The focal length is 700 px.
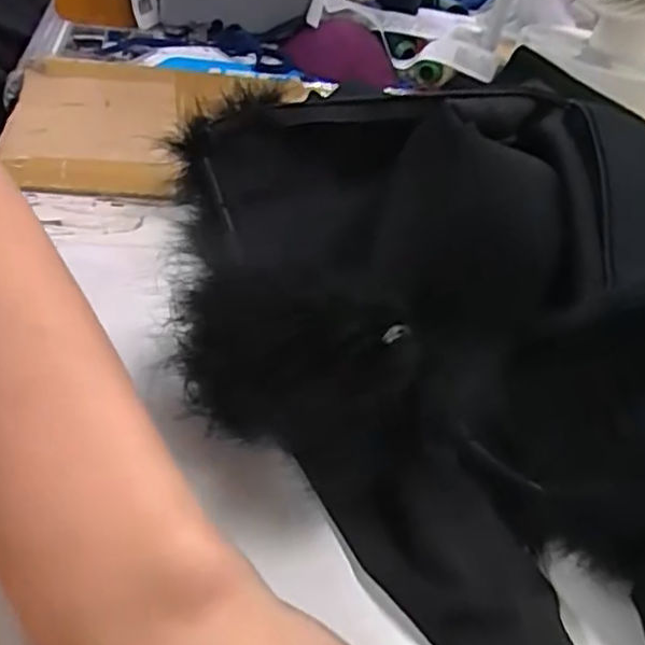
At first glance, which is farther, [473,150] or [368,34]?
[368,34]

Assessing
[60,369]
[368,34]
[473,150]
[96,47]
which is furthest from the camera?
[368,34]

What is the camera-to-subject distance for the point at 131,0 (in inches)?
28.76

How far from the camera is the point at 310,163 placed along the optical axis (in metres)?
0.48

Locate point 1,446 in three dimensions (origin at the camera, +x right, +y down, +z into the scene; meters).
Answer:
(-0.091, 0.035, 0.193)

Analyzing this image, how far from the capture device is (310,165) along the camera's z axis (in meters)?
0.48

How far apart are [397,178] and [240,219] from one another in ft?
0.36

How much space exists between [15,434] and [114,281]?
237 millimetres

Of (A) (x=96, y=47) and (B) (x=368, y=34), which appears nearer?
(A) (x=96, y=47)

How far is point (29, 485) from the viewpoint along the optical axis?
0.19 m

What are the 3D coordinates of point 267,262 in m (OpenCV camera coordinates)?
(-0.039, -0.042, 0.471)

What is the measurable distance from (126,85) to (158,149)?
0.730 ft

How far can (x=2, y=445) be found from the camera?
193mm

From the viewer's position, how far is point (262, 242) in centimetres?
47.3

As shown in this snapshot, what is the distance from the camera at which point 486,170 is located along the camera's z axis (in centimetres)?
40.1

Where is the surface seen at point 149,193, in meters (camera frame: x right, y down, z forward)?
(-0.125, -0.093, 0.487)

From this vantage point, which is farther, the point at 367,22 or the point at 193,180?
the point at 367,22

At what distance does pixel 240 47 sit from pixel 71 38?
0.599 ft

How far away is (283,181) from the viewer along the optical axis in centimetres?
48.0

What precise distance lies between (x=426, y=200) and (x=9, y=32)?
91.5cm

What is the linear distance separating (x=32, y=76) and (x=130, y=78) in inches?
3.54

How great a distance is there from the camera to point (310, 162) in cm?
47.8

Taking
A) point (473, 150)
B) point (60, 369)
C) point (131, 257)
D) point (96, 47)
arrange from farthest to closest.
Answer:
point (96, 47) > point (131, 257) > point (473, 150) > point (60, 369)
